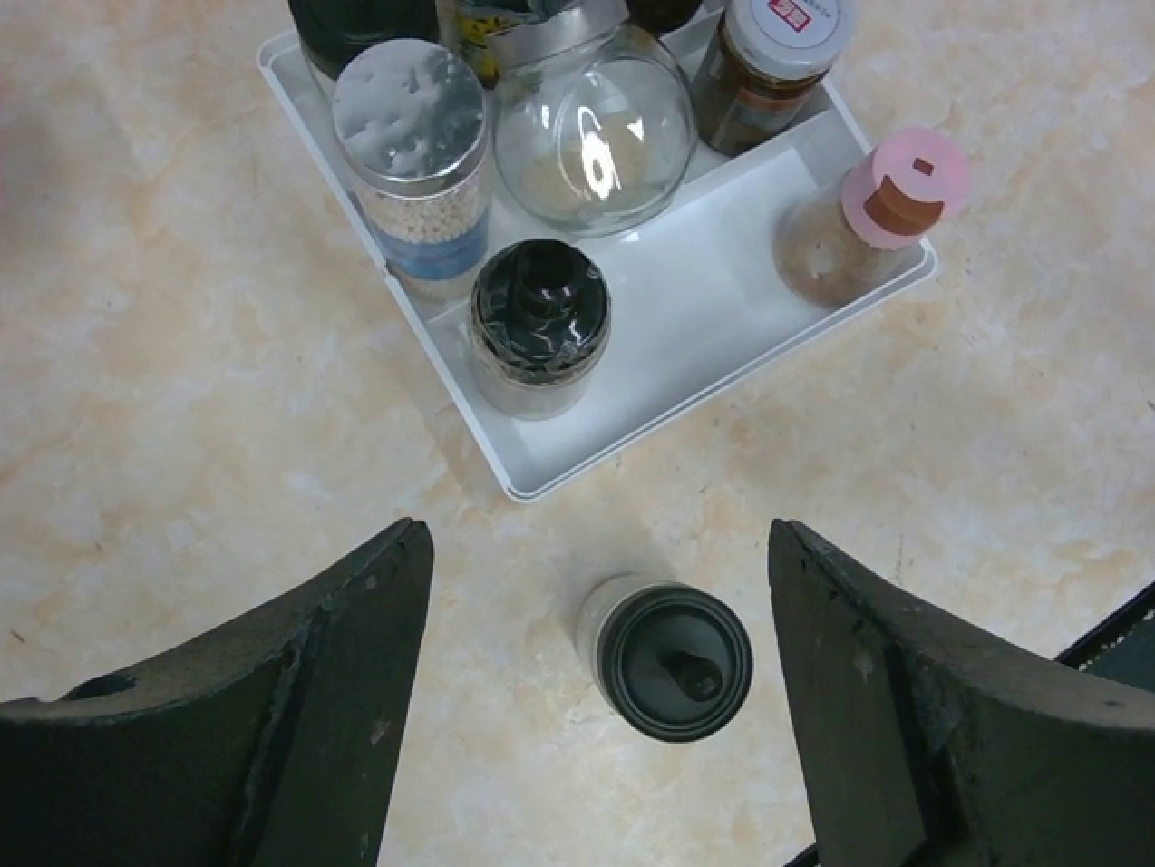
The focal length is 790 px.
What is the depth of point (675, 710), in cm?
31.4
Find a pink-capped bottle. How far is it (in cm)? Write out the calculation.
Location: (847, 234)
Edge pixels: (789, 283), (960, 153)
Span in pixels = √((960 − 789)² + (283 − 153)²) = 215 px
Physical span ≈ 11.4 cm
Depth = focal length × physical span / span in pixels = 790 × 11.4 / 215 = 41.9 cm
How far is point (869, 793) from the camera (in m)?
0.095
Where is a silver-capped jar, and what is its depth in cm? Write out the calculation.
Location: (410, 118)
Edge pixels: (355, 174), (487, 168)
Span in pixels = √((487 − 355)² + (174 − 168)²) = 132 px
Physical span ≈ 4.9 cm
Depth = focal length × physical span / span in pixels = 790 × 4.9 / 132 = 29.3 cm
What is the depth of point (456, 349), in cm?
43.0
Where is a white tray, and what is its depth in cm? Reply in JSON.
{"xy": [709, 316], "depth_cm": 45.3}
